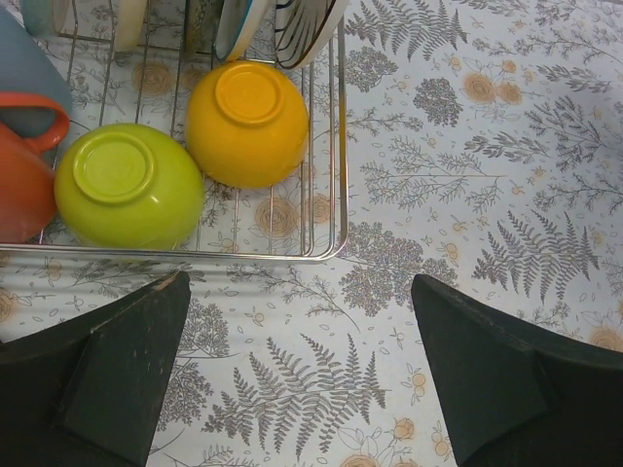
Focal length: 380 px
In the camera's view, which way, left or right, should the orange mug seen at x=26, y=179 be pushed to move it toward the gripper?
Right.
To move the orange mug seen at x=26, y=179 toward the middle of the image, do I slide it left or right?
Right.
